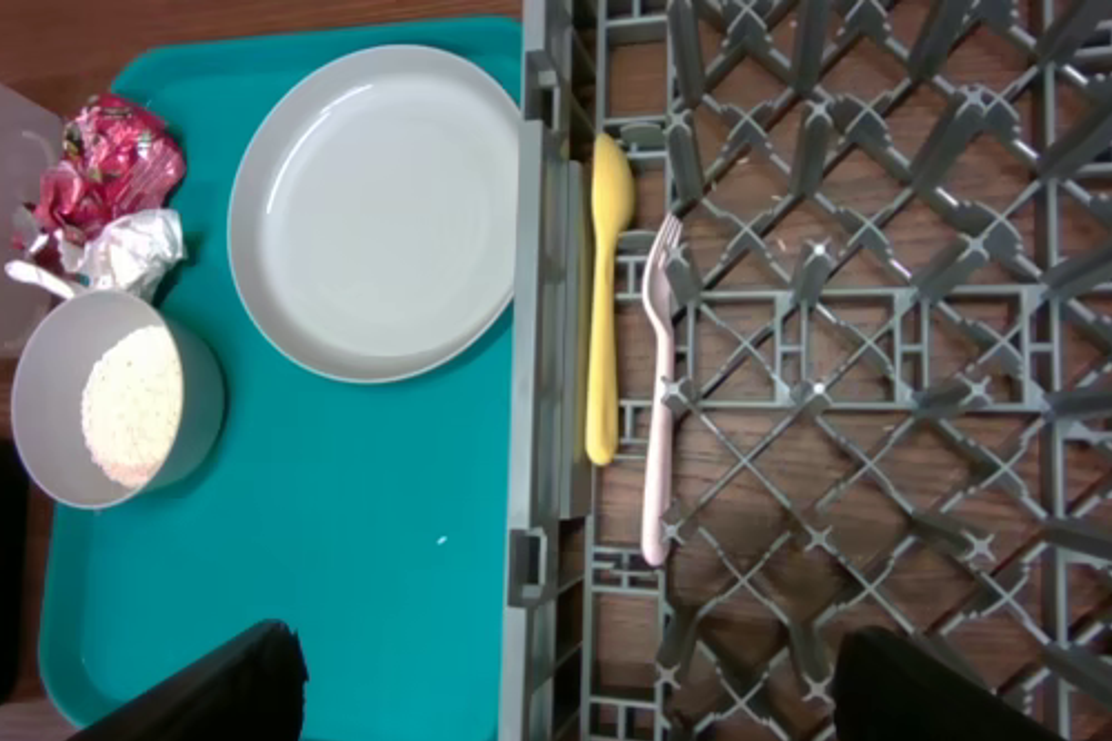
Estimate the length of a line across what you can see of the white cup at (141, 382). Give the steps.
Actual span ~ 12.0 cm
Edges: (13, 431), (213, 356)
Span in pixels = sqrt((213 - 13)**2 + (431 - 356)**2) = 214 px
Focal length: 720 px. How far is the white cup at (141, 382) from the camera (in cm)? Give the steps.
Depth = focal length * actual span / span in pixels = 720 * 12.0 / 214 = 40.4 cm
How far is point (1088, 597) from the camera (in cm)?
30.1
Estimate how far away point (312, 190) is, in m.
0.418
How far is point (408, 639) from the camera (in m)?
0.383
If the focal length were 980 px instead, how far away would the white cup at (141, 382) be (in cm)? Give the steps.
Depth = focal length * actual span / span in pixels = 980 * 12.0 / 214 = 55.0 cm
